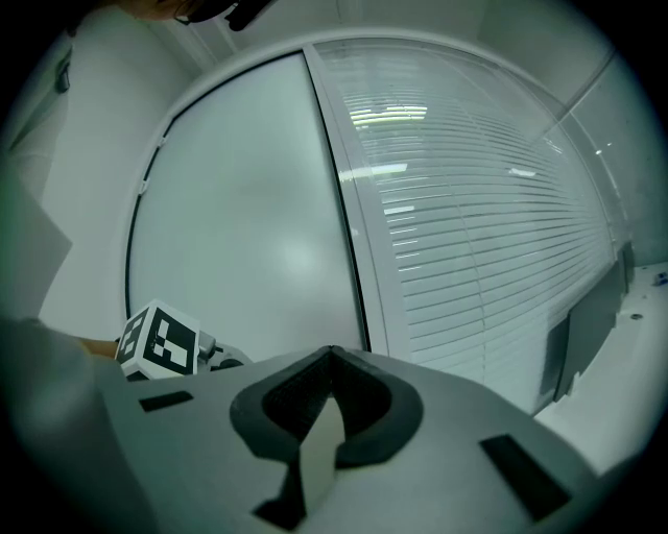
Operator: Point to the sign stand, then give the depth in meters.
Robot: I'd need a view that shows the sign stand, and this one doesn't.
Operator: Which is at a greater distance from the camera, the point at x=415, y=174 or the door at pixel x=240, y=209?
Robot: It would be the door at pixel x=240, y=209.
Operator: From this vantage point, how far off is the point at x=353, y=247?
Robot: About 0.234 metres.
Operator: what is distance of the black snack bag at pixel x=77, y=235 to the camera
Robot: I don't see the black snack bag anywhere in the frame.
